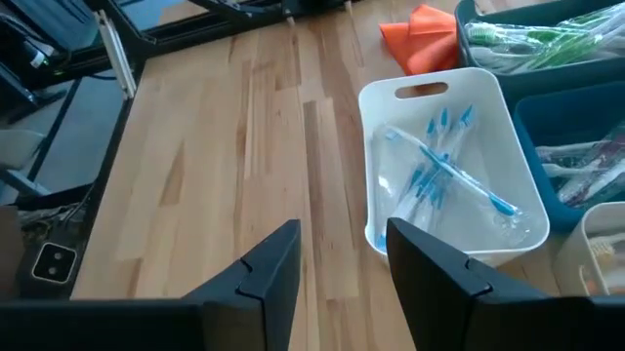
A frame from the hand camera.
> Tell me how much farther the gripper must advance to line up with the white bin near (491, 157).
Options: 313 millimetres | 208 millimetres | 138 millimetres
208 millimetres
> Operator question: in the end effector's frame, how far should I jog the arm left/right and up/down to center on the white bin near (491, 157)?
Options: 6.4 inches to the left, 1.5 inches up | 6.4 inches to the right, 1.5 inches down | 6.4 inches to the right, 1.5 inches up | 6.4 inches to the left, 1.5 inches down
6.4 inches to the right, 1.5 inches down
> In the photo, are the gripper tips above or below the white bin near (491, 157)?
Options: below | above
below
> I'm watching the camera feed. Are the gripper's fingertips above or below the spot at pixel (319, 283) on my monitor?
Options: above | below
above
